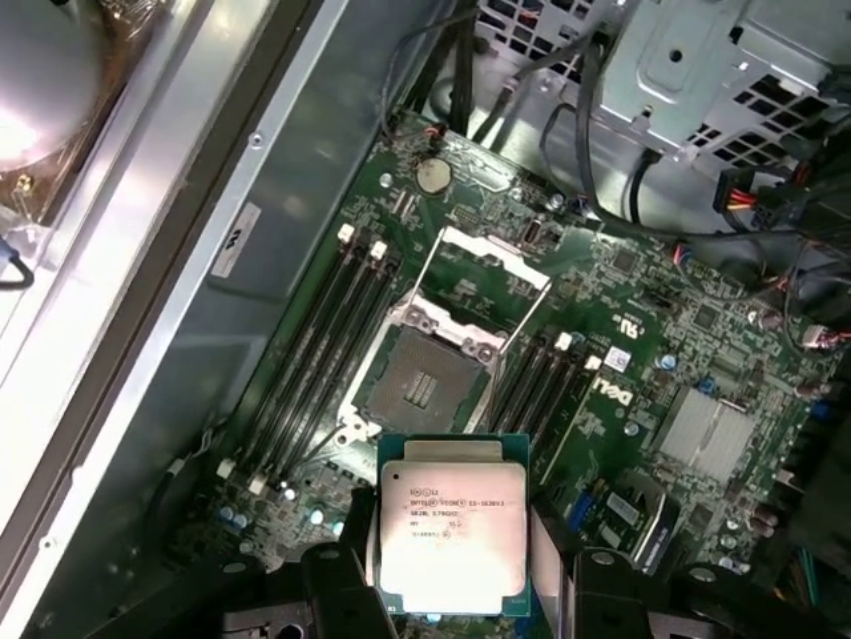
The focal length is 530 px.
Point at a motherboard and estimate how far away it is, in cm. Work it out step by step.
Location: (466, 302)
Edge pixels: (279, 327), (750, 554)
Apparent span = √((750 − 279)² + (554 − 327)²) = 523 px
Physical span ≈ 30.8 cm
Distance = focal length × physical span ÷ apparent span = 530 × 30.8 ÷ 523 = 31.2 cm
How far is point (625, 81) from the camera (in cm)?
22.8
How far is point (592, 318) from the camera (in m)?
0.309
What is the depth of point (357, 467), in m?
0.307
